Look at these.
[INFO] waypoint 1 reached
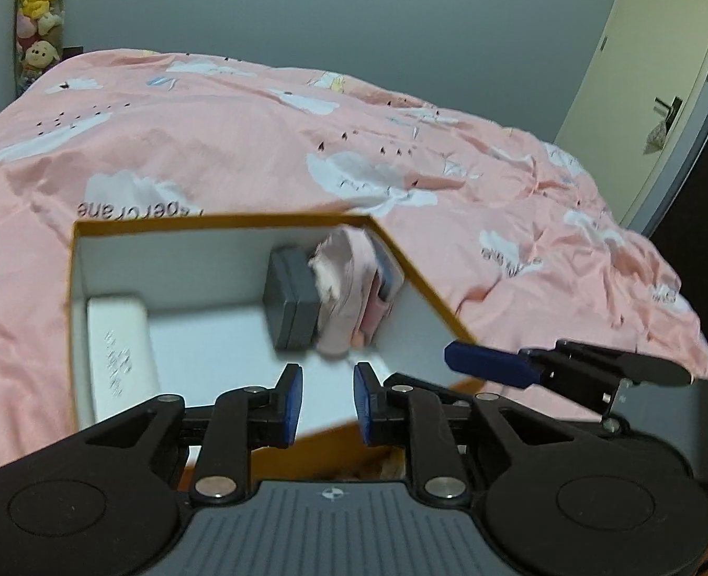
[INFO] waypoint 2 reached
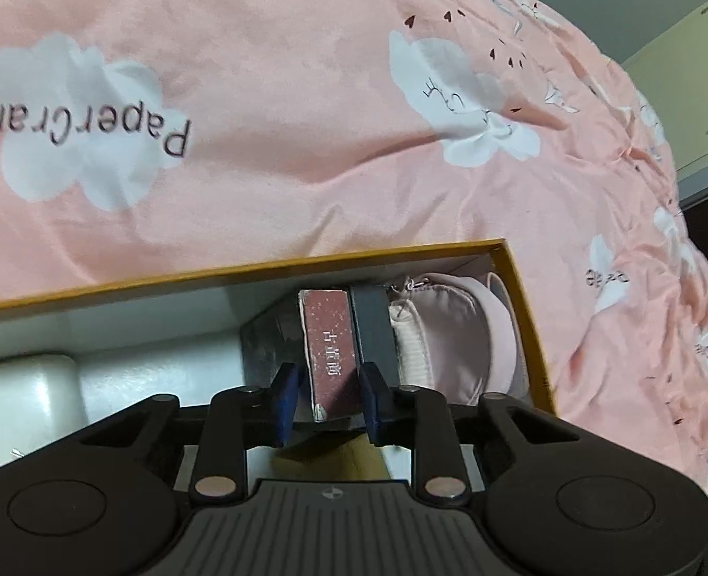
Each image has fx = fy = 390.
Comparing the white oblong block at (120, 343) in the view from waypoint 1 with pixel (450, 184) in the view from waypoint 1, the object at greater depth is pixel (450, 184) in the view from waypoint 1.
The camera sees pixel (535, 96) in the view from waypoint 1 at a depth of 207.6cm.
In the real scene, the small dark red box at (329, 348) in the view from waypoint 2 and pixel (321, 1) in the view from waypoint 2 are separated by 26.4cm, point to point.
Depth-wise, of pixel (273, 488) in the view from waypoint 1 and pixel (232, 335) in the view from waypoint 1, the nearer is pixel (273, 488) in the view from waypoint 1.
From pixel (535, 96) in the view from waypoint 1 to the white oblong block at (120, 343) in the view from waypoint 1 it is 257.5cm.
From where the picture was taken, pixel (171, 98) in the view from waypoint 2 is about 20.8cm away.
